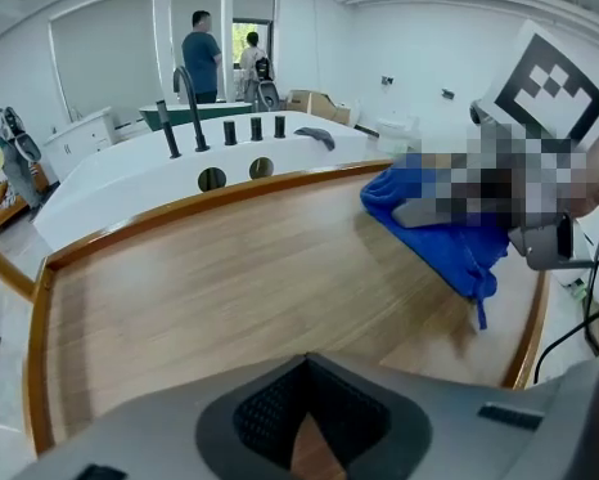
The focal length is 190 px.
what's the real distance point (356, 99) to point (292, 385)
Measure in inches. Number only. 179.1
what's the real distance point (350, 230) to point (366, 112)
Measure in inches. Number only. 164.6
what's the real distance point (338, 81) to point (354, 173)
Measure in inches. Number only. 183.2
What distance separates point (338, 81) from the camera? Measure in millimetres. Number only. 3507
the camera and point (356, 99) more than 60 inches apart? yes
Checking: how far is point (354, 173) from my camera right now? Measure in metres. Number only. 0.263
